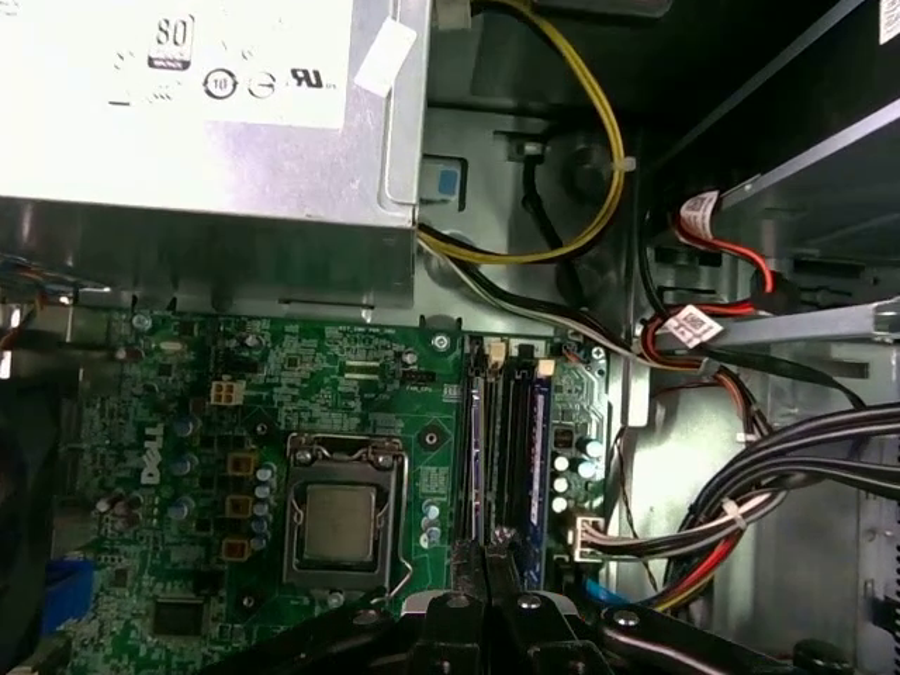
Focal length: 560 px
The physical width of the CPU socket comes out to 5 centimeters.
